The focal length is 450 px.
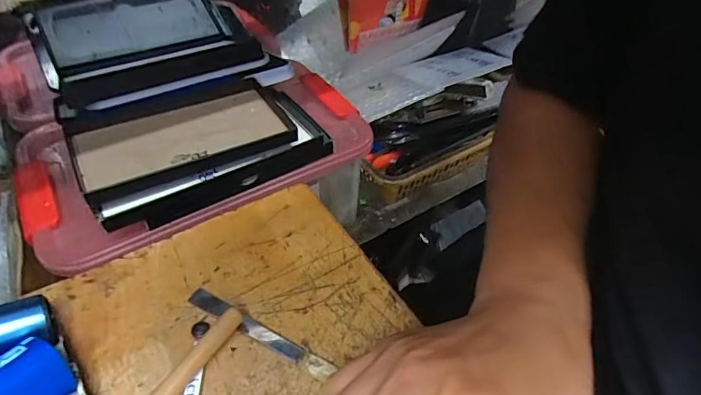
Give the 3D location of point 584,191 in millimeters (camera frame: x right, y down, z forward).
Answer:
(149, -4, 283)

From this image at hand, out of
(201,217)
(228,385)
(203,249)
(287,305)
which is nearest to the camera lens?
(228,385)

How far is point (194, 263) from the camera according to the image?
31.0 cm

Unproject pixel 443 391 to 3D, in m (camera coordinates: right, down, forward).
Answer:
(0.036, 0.074, 0.173)

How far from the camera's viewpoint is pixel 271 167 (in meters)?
0.39

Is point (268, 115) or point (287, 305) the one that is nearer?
point (287, 305)

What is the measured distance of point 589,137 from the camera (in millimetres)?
293

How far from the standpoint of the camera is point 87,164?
0.36m

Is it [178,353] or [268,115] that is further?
[268,115]

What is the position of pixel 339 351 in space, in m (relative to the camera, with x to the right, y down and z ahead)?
(-0.007, 0.092, 0.269)

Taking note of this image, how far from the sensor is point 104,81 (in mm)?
372

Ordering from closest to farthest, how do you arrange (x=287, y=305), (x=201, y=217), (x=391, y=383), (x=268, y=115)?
(x=391, y=383) → (x=287, y=305) → (x=201, y=217) → (x=268, y=115)

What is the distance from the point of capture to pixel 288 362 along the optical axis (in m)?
0.26

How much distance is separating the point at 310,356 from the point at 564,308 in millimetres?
141

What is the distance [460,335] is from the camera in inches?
8.36

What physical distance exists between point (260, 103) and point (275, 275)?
0.20 metres

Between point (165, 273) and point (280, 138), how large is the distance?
145mm

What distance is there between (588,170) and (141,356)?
29.7 cm

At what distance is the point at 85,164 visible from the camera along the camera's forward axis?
0.35 meters

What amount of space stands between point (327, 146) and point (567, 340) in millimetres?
271

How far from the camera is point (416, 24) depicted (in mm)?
622

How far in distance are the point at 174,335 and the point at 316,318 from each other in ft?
0.28

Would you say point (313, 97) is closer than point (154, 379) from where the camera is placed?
No
